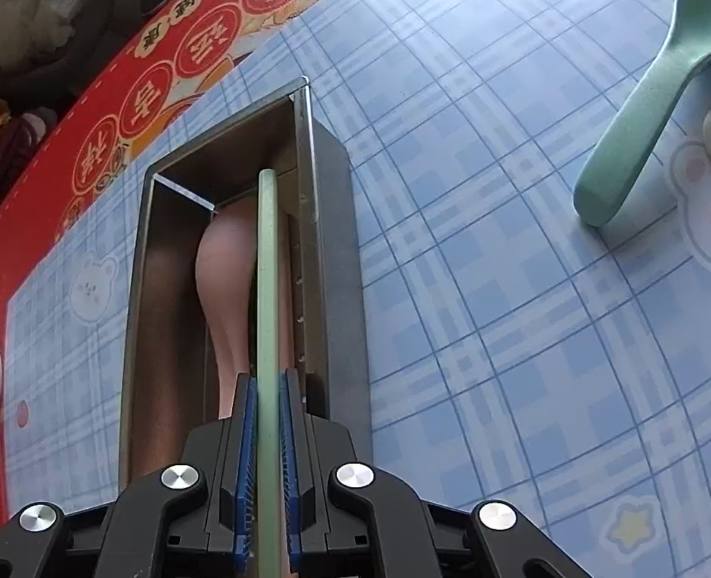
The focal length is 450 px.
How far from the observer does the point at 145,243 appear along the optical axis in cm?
18.0

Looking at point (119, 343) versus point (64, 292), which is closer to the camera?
point (119, 343)

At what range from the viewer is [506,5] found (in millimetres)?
168

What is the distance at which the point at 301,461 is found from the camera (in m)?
0.083

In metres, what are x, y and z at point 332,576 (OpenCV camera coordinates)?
(-0.002, 0.049, 0.066)

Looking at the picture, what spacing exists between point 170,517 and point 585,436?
0.112m

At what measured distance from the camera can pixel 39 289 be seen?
32.0 cm

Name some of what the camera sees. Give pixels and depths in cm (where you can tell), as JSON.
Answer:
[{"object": "pink spoon", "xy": [222, 264], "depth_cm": 18.1}, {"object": "green spoon", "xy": [669, 74]}, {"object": "long metal utensil holder", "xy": [332, 235]}, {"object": "green chopstick", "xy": [268, 272], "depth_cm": 14.0}]

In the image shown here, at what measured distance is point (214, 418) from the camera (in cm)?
18.5

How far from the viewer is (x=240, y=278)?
0.591 feet

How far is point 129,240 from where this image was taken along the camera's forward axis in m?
0.259

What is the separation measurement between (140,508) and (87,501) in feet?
0.694

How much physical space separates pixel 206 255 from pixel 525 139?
0.137 m

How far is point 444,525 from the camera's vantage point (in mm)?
74

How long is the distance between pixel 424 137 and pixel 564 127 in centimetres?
5.7

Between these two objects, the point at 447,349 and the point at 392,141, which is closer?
the point at 447,349

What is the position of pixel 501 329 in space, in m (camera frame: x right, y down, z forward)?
(0.047, 0.013, 0.139)

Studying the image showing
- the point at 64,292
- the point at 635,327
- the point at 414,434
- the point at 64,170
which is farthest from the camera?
the point at 64,170
